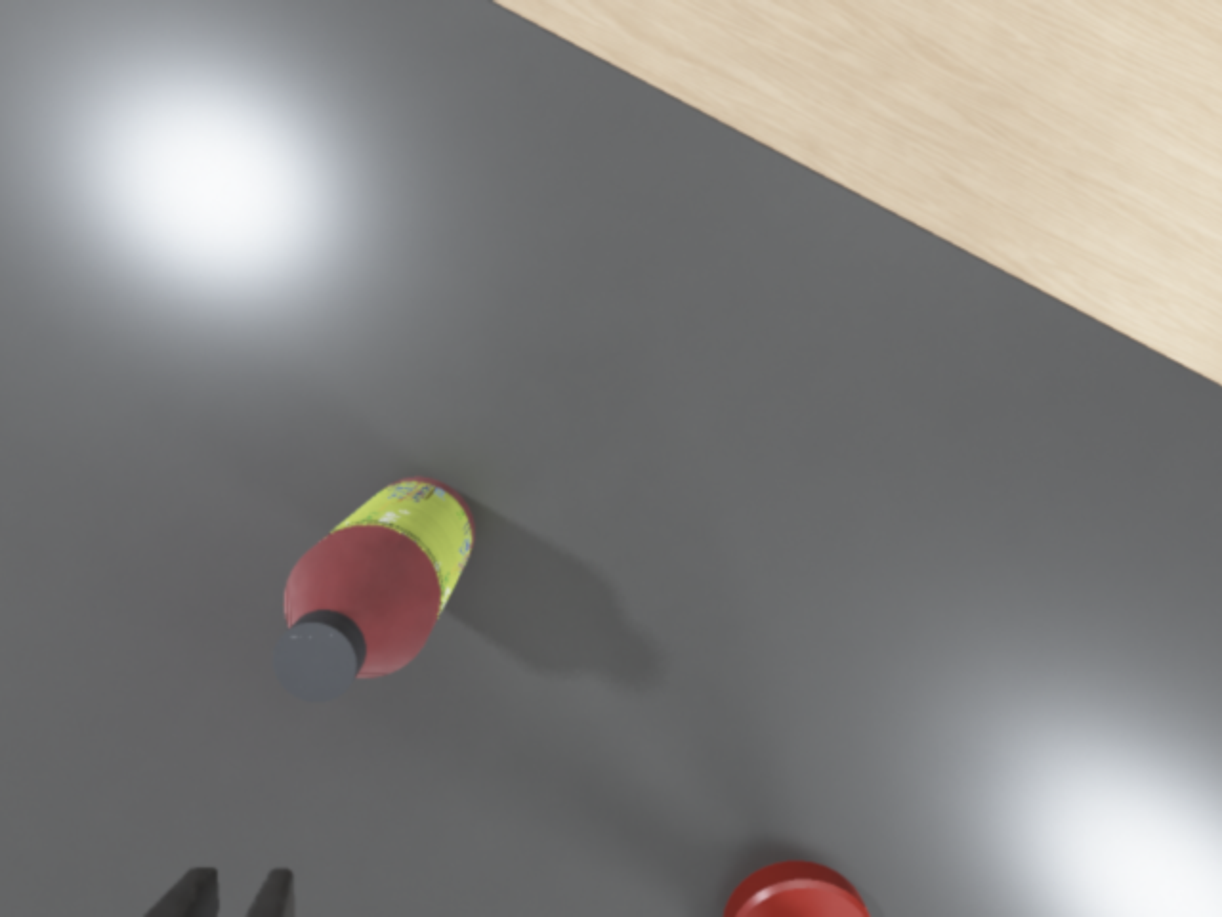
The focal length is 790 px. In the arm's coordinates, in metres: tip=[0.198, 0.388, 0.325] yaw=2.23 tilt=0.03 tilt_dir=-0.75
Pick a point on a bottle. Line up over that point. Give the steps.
Bottle: pixel (373, 589)
Going straight down, the gripper lands at: (486, 489)
Offset right in the image ≈ -0.026 m
Offset up in the image ≈ -0.009 m
Image right, in the arm's axes = (cos(yaw), sin(yaw)) = (cos(2.23), sin(2.23)) = (-0.612, 0.790)
Image up, in the arm's axes = (-sin(yaw), cos(yaw)) = (-0.790, -0.612)
Move = offset right × image right + offset up × image up = -0.026 × (-0.612, 0.790) + (-0.009) × (-0.790, -0.612) = (0.023, -0.015) m
New position = tip + move = (0.198, 0.388) + (0.023, -0.015) = (0.221, 0.373) m
Length of the move = √(0.023² + (-0.015)²) = 0.027 m
Lined up to begin with (within 0.02 m)? 0.027 ≥ 0.02, so no
